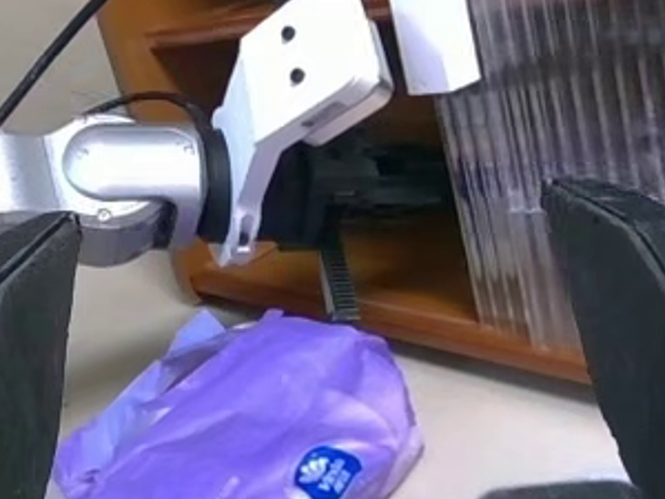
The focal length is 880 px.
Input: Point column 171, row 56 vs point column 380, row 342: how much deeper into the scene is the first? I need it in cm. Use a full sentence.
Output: Measured from the camera, point column 171, row 56 sits behind point column 380, row 342 by 15.7 cm.
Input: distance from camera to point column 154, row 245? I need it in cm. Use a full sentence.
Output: Point column 154, row 245 is at a depth of 37.7 cm.
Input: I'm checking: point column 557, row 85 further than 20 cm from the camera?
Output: yes
